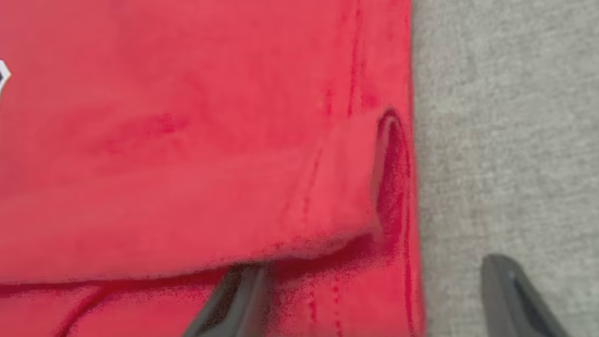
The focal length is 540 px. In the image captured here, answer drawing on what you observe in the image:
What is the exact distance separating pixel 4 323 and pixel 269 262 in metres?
0.074

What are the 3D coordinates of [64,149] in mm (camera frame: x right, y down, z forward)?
(-67, -5, 165)

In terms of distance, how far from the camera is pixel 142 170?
13.9 centimetres

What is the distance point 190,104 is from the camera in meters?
0.154

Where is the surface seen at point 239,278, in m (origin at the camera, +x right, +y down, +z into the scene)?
(-0.011, 0.020, 0.099)

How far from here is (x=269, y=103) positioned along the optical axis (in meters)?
0.143

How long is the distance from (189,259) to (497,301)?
6.1 cm

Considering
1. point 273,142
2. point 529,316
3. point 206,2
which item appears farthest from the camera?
point 206,2

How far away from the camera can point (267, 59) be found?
0.153 m

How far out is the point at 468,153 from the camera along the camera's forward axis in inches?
4.43

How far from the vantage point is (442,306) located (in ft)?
0.315

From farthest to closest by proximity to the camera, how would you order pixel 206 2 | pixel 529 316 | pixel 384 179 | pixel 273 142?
pixel 206 2
pixel 273 142
pixel 384 179
pixel 529 316

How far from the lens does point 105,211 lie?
5.04 inches

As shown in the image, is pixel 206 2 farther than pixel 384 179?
Yes

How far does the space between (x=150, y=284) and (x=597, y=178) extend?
0.324 feet

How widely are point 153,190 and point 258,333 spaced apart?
5.0 centimetres

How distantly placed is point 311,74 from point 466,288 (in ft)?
0.235

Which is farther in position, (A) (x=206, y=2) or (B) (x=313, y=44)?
(A) (x=206, y=2)

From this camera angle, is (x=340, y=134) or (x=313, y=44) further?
(x=313, y=44)

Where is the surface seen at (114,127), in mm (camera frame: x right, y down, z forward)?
(-51, -11, 160)

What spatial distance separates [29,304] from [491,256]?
0.361 ft

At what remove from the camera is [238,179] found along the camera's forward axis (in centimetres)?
11.7

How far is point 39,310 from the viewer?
13.2 centimetres
